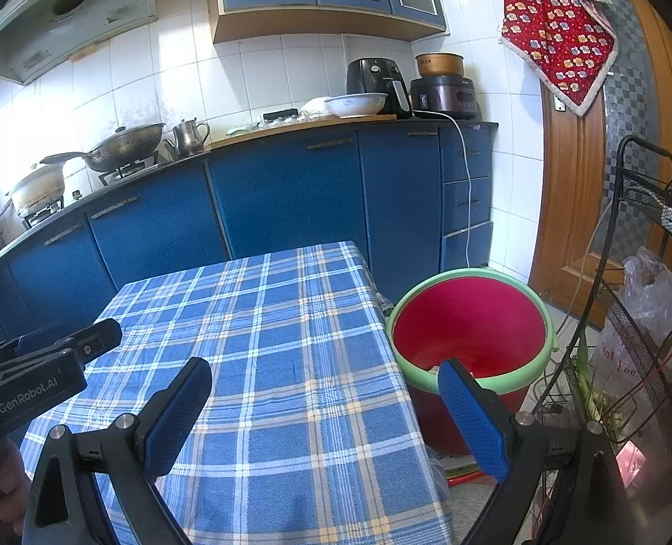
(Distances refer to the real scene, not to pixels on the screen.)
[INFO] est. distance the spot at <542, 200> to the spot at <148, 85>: 1759 mm.
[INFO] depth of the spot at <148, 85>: 807 mm.
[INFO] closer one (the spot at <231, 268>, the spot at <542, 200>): The spot at <231, 268>.
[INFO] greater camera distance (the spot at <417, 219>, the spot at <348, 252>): The spot at <417, 219>.
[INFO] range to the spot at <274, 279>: 480 mm.
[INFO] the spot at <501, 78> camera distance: 902 mm.
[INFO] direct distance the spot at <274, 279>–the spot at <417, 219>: 768 mm.
